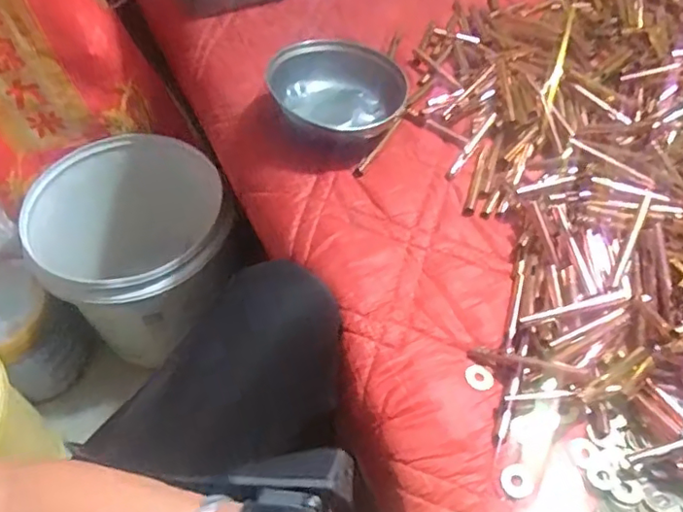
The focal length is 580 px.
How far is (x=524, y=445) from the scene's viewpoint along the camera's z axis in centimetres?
41.4

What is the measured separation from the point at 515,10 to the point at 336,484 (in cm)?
64.3

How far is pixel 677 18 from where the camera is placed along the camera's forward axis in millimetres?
682

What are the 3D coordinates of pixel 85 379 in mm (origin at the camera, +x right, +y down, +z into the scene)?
(-371, 179, 850)

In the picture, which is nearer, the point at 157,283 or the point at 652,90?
the point at 652,90

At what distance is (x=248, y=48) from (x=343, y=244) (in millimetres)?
344

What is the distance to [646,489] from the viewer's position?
1.266 ft

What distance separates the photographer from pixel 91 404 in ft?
2.84

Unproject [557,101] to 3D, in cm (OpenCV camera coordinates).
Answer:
(22.7, -16.2, 59.8)

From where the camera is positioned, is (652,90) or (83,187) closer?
(652,90)

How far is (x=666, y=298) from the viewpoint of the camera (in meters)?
0.45

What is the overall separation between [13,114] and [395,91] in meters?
0.54

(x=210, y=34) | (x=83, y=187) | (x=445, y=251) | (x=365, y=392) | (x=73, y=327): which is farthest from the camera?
(x=83, y=187)

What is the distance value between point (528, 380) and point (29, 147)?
0.79 m

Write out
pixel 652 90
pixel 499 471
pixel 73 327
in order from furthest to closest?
1. pixel 73 327
2. pixel 652 90
3. pixel 499 471

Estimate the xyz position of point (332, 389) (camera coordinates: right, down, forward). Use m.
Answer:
(-0.007, 0.108, 0.466)

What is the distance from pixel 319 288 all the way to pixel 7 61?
1.922 ft

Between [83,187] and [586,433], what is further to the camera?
[83,187]

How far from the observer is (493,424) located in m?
0.42

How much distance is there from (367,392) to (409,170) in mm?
239

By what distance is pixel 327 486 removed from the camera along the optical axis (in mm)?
339

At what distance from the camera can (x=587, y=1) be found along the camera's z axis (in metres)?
0.74

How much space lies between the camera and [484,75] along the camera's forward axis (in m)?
0.63
